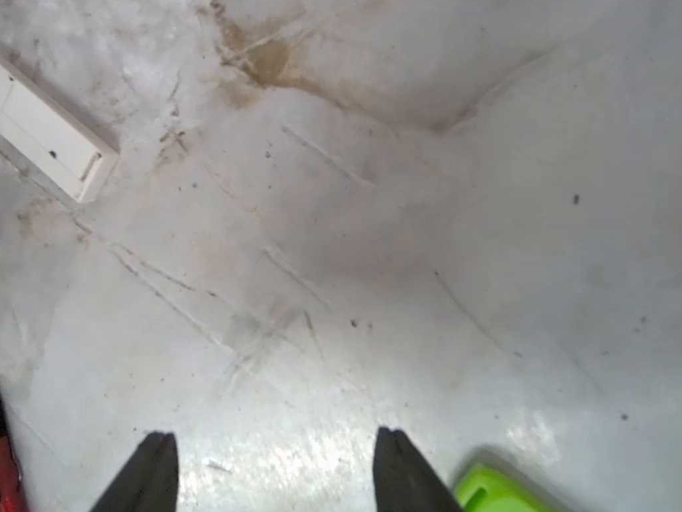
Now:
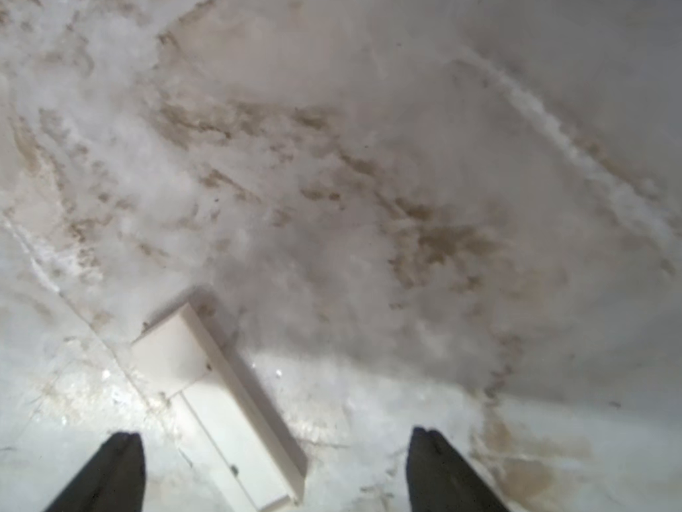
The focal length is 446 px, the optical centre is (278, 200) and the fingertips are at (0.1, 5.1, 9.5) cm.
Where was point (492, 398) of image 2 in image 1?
[218, 7]
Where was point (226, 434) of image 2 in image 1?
[38, 127]
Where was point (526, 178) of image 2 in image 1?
out of view
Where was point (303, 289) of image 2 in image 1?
[66, 0]
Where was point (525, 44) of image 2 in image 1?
out of view
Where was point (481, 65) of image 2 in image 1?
out of view
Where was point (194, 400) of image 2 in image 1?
[10, 111]
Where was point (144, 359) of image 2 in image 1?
out of view
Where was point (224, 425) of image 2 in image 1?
[35, 120]
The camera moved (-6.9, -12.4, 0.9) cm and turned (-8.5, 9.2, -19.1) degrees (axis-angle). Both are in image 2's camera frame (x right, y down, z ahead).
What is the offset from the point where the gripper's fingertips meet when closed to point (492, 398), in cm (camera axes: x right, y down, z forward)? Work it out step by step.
In image 1: (218, 7)
Lens distortion: small
With the camera's turn undone = (218, 7) rotated by (8.5, -9.2, 19.1) degrees = (223, -106)
Disparity in y = -106 − 398 = -504 px
Pixels from centre = -106 − 200 = -306 px
Depth = (focal length × move down − pixels from centre × move ahead) / disparity = (446 × (-12.4) − (-306) × 0.9) / (-504) = (-5530.4 − (-275.4)) / (-504) = -5255 / (-504) = 10.4 cm
Right of the camera ≈ 5.0 cm
Down from the camera ≈ 4.3 cm
From the fingertips = (right, down, depth) − fingertips = (5.0, 4.3, 10.4) − (0.1, 5.1, 9.5) = (4.9, -0.8, 0.9) cm
If I closed now, would that point be between the fingertips? maybe
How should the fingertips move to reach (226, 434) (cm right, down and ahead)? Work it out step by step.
In image 1: (38, 127)
Lens distortion: small
With the camera's turn undone = (38, 127) rotated by (8.5, -9.2, 19.1) degrees = (-22, -55)
Disparity in y = -55 − 434 = -489 px
Pixels from centre = -55 − 200 = -255 px
Depth = (focal length × move down − pixels from centre × move ahead) / disparity = (446 × (-12.4) − (-255) × 0.9) / (-489) = (-5530.4 − (-229.5)) / (-489) = -5300.9 / (-489) = 10.8 cm
Right of the camera ≈ -1.2 cm
Down from the camera ≈ 5.3 cm
From the fingertips = (right, down, depth) − fingertips = (-1.2, 5.3, 10.8) − (0.1, 5.1, 9.5) = (-1.3, 0.2, 1.3) cm
If I closed now, would that point be between the fingertips? maybe
